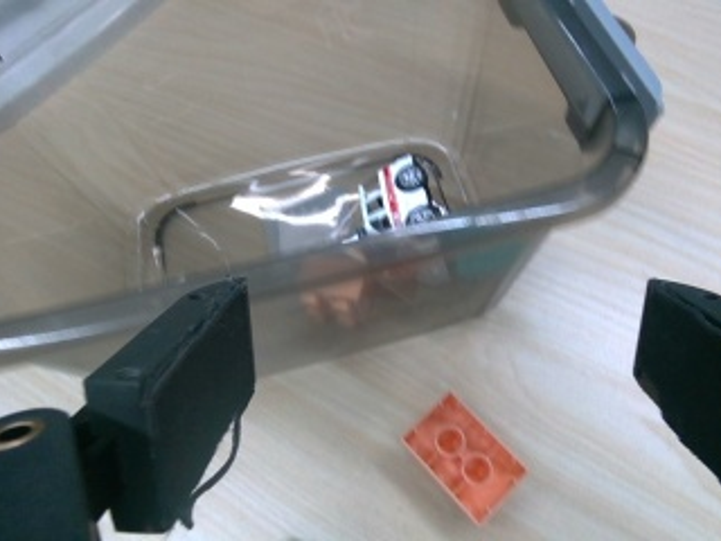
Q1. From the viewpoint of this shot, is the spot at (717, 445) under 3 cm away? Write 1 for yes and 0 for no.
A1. 0

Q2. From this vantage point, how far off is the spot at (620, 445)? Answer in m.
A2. 0.222 m

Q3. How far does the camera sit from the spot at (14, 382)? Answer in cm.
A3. 26.5 cm

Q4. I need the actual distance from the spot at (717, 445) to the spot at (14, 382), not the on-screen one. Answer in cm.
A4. 30.3 cm

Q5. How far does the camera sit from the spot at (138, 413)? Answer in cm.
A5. 6.4 cm

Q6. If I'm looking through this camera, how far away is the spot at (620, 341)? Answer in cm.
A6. 24.4 cm

